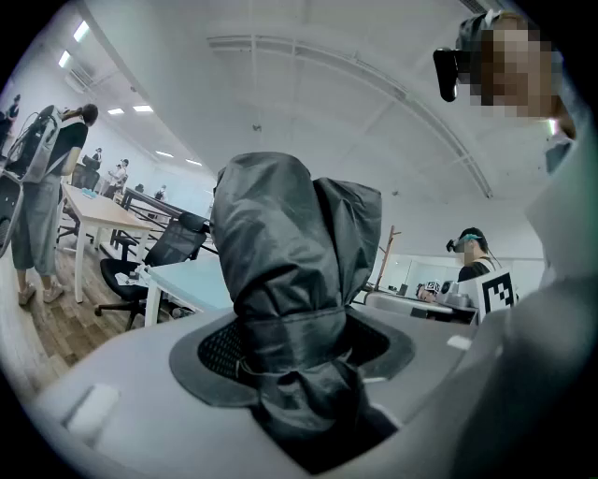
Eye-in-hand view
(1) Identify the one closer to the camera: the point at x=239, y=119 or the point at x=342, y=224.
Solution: Going with the point at x=342, y=224.
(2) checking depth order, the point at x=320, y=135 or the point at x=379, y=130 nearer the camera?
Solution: Should be the point at x=379, y=130.
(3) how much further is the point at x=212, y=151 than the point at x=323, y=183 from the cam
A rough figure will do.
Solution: The point at x=212, y=151 sits 8 ft further back.
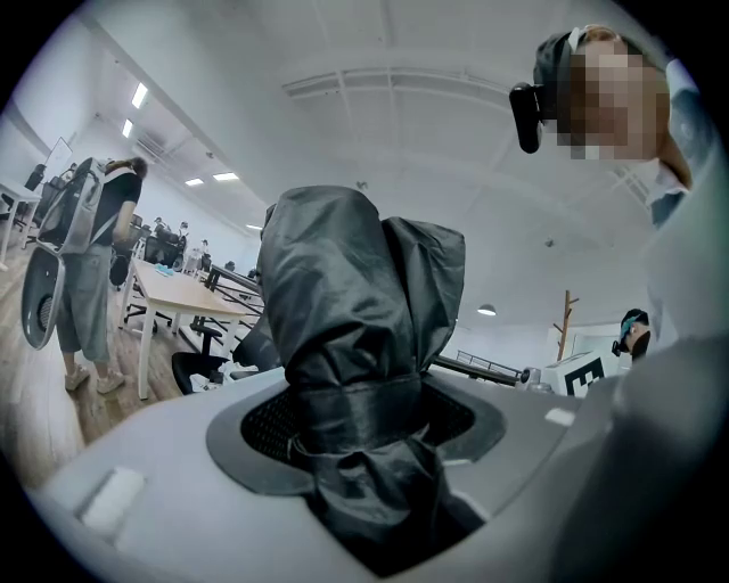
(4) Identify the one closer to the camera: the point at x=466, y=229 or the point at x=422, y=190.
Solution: Going with the point at x=422, y=190.
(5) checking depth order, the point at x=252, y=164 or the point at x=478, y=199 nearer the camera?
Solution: Should be the point at x=252, y=164.
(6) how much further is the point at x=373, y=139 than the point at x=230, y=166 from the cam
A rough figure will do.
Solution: The point at x=373, y=139 sits 2 ft further back.
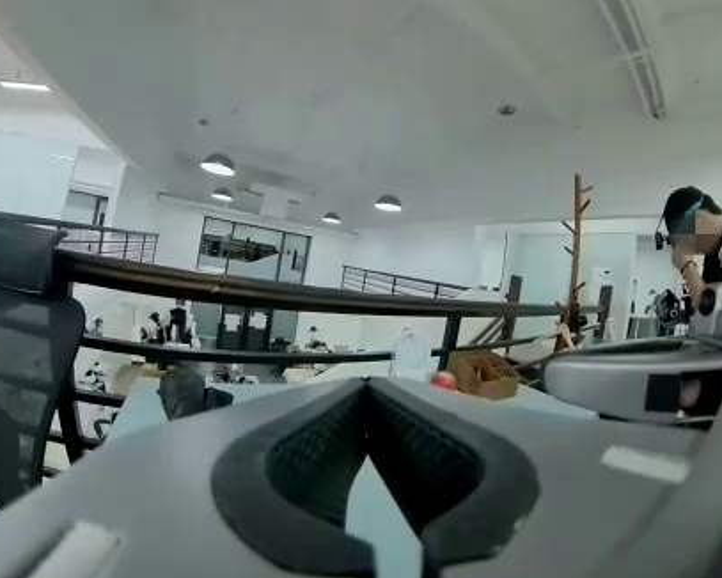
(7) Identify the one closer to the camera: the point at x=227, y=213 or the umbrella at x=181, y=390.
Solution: Going with the umbrella at x=181, y=390.
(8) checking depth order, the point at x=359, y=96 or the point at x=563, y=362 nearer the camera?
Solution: Should be the point at x=563, y=362.
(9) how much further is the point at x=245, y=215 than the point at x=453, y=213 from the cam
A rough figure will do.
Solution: The point at x=245, y=215 sits 4 ft further back.
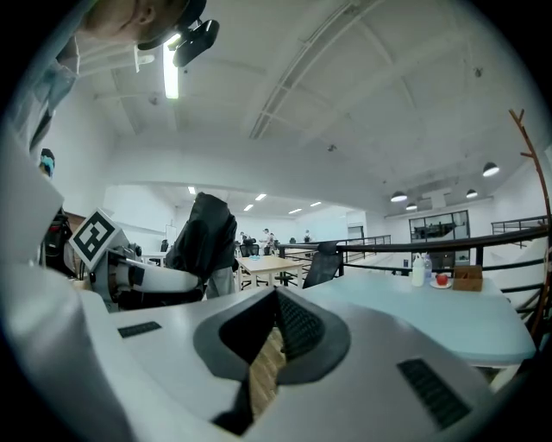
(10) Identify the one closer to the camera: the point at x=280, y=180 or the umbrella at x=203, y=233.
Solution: Going with the umbrella at x=203, y=233.
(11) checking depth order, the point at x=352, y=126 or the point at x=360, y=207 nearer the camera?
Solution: Should be the point at x=352, y=126.
